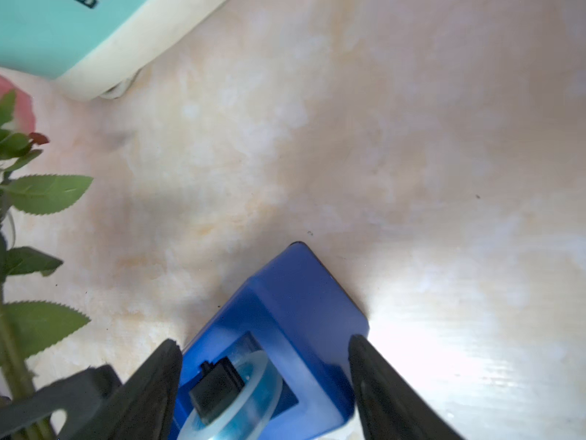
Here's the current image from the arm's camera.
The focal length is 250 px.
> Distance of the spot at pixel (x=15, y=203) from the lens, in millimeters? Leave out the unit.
134
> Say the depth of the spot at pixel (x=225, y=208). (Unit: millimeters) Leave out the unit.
179
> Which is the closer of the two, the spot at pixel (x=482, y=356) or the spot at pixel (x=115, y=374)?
spot at pixel (x=115, y=374)
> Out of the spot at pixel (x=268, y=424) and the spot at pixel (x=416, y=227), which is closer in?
spot at pixel (x=268, y=424)
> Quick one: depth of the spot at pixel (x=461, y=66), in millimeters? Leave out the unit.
124
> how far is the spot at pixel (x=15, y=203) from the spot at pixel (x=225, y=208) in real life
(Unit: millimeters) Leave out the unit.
131
